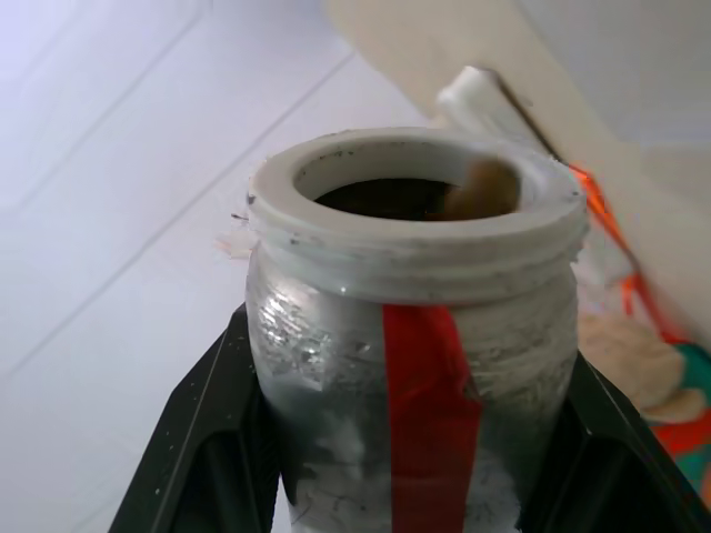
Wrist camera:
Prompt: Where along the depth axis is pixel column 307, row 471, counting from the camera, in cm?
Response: 6.6 cm or so.

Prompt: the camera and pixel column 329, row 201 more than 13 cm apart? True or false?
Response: false

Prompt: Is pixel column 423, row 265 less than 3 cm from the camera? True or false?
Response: false

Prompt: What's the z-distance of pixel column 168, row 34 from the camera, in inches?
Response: Around 25.0 in.

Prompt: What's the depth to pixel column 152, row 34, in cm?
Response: The depth is 63.7 cm.

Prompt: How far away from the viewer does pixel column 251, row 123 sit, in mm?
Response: Estimated at 655 mm.

